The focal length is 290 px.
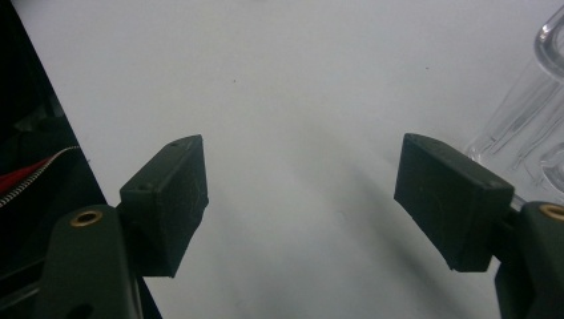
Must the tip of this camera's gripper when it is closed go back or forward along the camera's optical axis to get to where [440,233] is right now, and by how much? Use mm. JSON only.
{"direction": "back", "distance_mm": 31}

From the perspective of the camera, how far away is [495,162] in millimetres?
122

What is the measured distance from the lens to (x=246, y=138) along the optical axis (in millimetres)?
170

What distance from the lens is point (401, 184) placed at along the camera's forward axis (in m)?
0.101

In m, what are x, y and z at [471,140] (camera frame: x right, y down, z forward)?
(0.086, -0.009, 0.130)

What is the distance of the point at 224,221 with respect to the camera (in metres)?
0.156

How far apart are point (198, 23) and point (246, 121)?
0.338 feet

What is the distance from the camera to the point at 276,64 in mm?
182

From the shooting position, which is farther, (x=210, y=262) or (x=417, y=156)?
(x=210, y=262)

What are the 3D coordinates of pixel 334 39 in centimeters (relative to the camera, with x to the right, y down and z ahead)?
(3.2, -7.3, 17.4)

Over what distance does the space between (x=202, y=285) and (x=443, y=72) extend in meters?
0.163

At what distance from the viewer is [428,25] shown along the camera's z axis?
0.516 feet

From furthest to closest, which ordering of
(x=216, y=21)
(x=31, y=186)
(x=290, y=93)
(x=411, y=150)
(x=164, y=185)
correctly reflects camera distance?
(x=31, y=186), (x=216, y=21), (x=290, y=93), (x=411, y=150), (x=164, y=185)

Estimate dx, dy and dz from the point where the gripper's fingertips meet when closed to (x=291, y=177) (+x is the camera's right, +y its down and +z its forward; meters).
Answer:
(-0.003, 0.003, 0.040)

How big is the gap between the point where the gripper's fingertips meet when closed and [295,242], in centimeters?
4.3

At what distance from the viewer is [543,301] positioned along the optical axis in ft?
0.168

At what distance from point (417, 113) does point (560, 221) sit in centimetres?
8.8

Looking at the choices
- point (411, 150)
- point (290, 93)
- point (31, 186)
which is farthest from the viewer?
point (31, 186)

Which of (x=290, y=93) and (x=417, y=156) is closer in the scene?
(x=417, y=156)

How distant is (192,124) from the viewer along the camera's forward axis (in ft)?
0.613

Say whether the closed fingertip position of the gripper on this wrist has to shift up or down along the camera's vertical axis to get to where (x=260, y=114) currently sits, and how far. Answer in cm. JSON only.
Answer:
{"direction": "up", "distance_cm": 3.3}

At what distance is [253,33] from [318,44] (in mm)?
49

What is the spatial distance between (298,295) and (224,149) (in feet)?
0.294

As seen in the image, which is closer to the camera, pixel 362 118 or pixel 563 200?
pixel 563 200

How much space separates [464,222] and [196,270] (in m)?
0.127

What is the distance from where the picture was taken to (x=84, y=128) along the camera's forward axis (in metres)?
0.221

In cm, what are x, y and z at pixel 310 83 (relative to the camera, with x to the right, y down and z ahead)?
(1.7, -4.4, 16.9)
